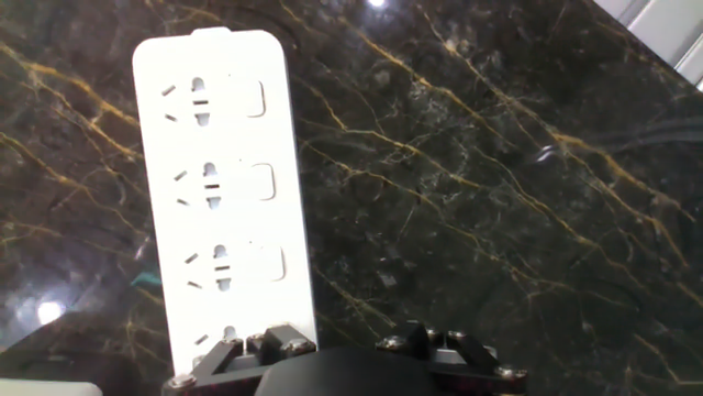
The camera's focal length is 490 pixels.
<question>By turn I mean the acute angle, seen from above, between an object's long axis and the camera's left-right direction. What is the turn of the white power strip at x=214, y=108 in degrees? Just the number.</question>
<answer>84</answer>
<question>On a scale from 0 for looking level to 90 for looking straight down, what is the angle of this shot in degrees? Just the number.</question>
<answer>84</answer>
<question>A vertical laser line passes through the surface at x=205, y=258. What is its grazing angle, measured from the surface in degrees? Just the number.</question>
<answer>89</answer>
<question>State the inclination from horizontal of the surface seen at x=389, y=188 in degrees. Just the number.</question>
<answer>0</answer>
